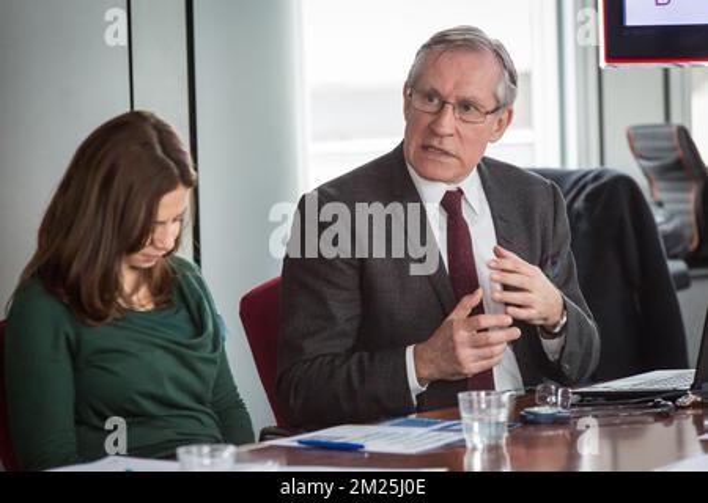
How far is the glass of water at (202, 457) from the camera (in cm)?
212.3
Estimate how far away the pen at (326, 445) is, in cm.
251.2
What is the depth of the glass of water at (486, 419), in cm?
251.2
